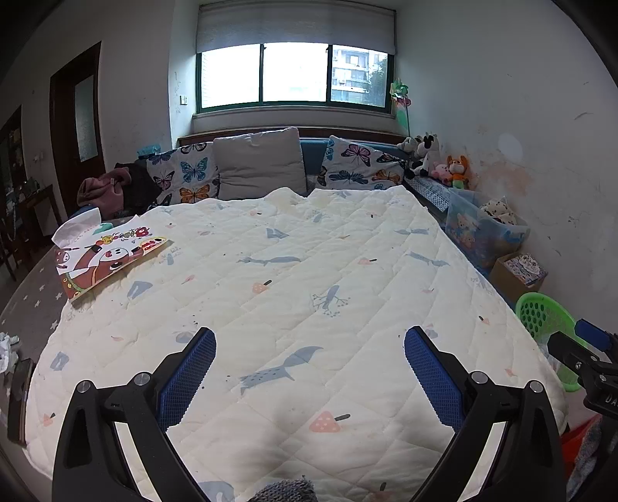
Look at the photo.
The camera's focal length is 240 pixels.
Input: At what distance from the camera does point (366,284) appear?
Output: 340 millimetres, roughly.
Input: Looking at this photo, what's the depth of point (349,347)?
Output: That's 253 millimetres.
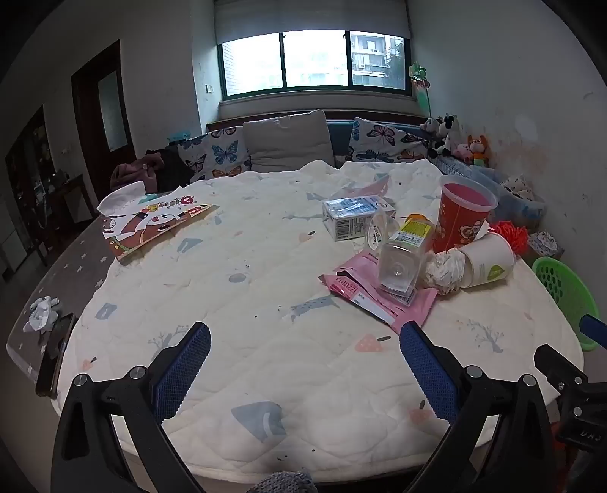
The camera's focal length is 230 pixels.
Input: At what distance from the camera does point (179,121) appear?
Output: 1530 millimetres, roughly.
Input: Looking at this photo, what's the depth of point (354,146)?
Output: That's 1492 millimetres.
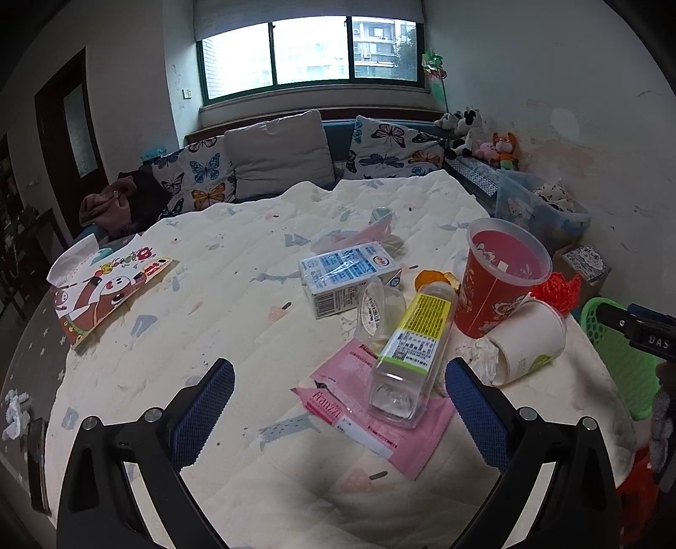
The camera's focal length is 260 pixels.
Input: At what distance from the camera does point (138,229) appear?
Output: 1196 millimetres, roughly.
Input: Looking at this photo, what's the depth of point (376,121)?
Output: That's 1321 millimetres.
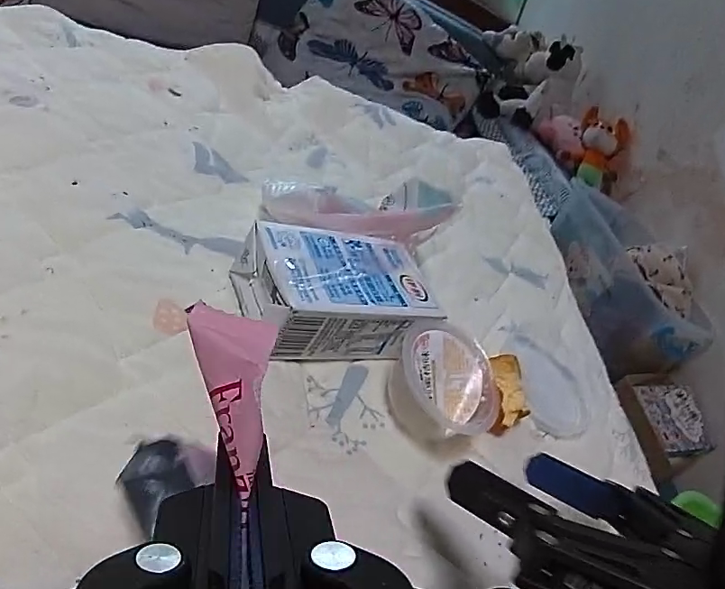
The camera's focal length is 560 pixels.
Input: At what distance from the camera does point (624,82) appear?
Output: 1470 millimetres, roughly.
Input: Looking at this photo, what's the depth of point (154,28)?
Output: That's 1246 millimetres.
